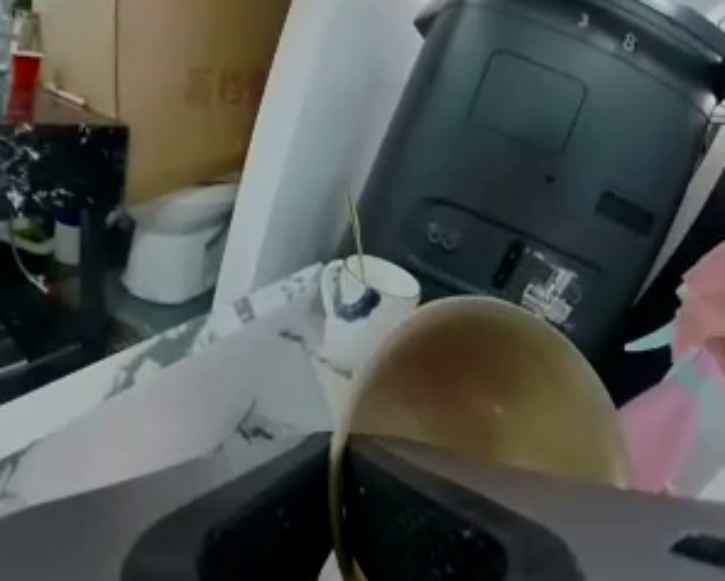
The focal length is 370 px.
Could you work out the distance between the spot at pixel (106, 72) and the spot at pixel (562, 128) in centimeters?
Looks like 75.9 cm.

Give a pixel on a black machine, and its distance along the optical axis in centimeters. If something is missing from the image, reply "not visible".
(537, 167), 53.0 cm

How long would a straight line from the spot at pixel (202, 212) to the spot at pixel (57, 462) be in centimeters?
Close to 81.3 cm.

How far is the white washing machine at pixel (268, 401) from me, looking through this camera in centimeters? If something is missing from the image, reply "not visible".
not visible

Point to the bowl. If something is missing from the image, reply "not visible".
(500, 388)

